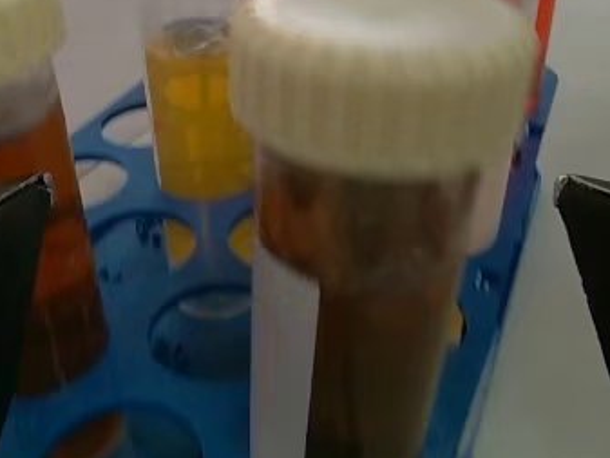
lens-to-spot at (339,40) distance: 7.4 centimetres
lens-to-spot at (118,209) distance: 18.0 centimetres
lens-to-spot at (277,330) distance: 10.1 centimetres
lens-to-spot at (332,219) distance: 8.3 centimetres
